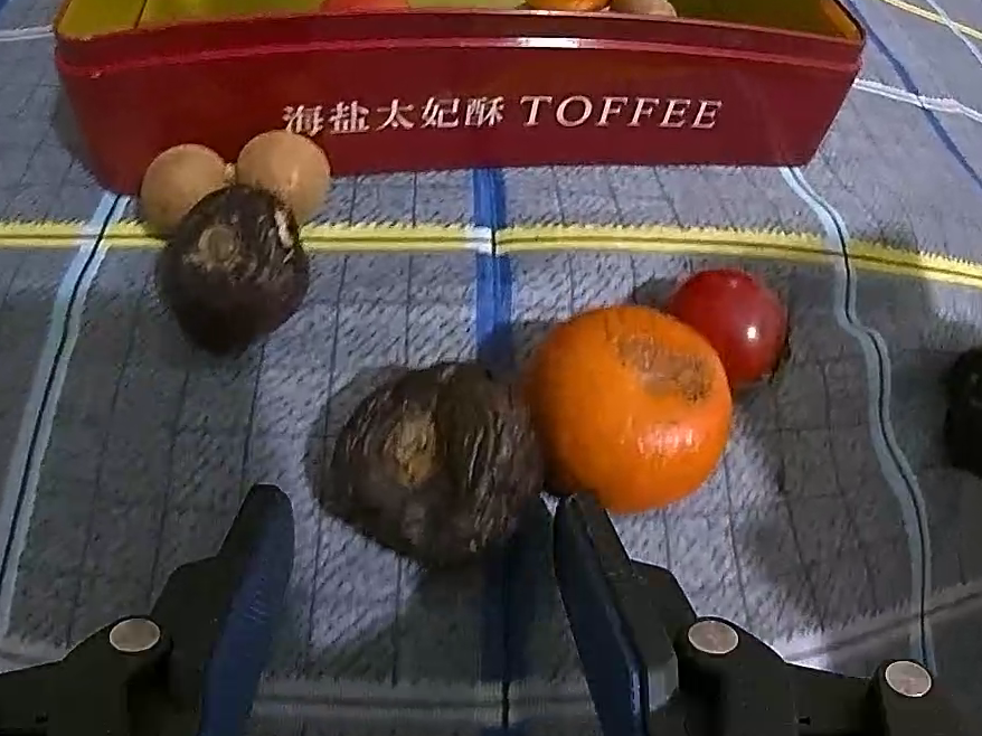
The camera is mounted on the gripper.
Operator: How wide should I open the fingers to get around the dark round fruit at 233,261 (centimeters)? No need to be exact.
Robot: 3 cm
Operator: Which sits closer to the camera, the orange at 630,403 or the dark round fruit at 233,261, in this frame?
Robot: the orange
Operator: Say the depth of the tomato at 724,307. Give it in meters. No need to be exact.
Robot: 0.14 m
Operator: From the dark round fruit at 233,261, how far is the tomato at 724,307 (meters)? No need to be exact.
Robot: 0.11 m
